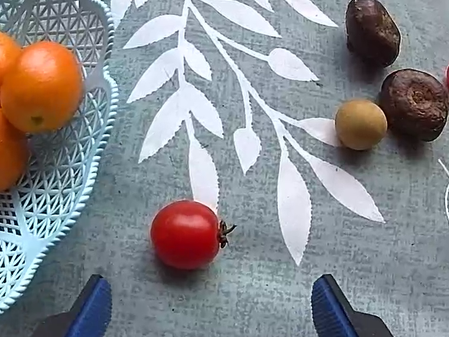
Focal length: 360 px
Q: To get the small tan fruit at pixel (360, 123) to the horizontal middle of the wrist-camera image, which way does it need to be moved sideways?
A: left
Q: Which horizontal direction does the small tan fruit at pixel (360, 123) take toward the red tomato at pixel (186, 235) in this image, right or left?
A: left
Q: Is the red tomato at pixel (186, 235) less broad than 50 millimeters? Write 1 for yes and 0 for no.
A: 1
